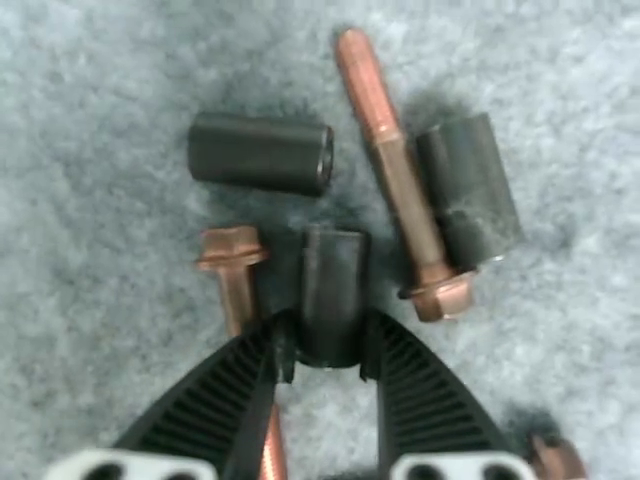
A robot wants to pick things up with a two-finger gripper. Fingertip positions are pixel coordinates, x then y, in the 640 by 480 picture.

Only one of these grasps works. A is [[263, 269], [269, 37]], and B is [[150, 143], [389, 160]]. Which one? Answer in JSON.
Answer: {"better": "B", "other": "blocked"}

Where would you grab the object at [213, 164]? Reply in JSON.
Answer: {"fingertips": [[156, 160], [381, 150]]}

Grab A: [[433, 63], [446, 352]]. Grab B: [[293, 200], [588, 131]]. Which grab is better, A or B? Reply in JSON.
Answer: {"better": "A", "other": "blocked"}

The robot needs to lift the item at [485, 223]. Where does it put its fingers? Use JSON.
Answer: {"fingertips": [[417, 32], [459, 341]]}

